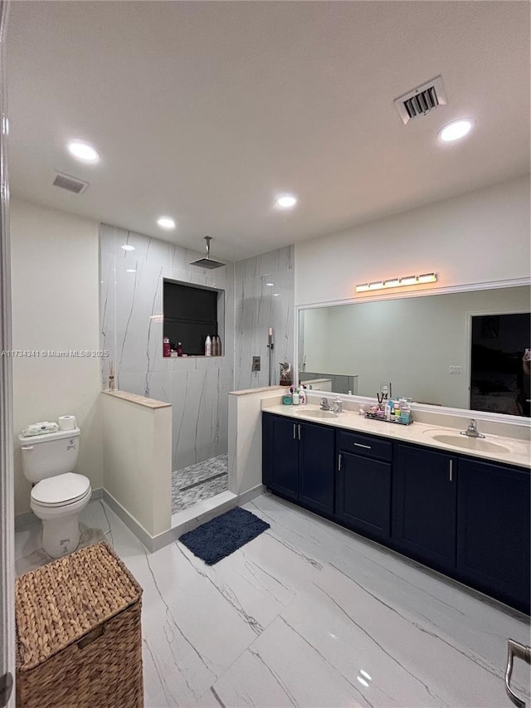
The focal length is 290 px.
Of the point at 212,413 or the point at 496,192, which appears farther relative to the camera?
the point at 212,413

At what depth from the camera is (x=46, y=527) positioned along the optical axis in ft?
6.71

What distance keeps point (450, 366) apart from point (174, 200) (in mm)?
2568

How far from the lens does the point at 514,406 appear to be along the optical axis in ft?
6.68

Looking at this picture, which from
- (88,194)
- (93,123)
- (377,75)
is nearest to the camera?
(377,75)

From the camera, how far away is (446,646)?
4.80 ft

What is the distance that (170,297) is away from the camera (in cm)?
363

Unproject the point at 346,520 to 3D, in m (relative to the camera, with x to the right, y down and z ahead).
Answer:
(0.64, 1.32, 2.31)

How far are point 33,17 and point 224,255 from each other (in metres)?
2.69

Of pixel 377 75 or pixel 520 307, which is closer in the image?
pixel 377 75

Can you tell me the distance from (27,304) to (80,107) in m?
1.62

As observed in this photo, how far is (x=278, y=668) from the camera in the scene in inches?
53.4

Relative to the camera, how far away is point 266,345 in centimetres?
364

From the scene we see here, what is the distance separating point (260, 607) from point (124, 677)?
82 centimetres

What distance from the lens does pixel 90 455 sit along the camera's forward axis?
279cm

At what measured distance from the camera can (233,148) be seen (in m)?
1.75

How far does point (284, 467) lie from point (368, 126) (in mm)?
2600

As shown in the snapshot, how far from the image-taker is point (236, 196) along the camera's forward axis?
229cm

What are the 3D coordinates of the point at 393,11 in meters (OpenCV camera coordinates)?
(0.46, -1.23, 1.05)

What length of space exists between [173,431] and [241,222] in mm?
2406

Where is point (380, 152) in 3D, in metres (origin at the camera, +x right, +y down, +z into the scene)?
(0.69, -1.21, 1.76)

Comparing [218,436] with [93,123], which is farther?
[218,436]

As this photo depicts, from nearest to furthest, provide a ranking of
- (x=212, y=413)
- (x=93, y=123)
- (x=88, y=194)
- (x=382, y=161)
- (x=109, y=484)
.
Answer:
(x=93, y=123)
(x=382, y=161)
(x=88, y=194)
(x=109, y=484)
(x=212, y=413)
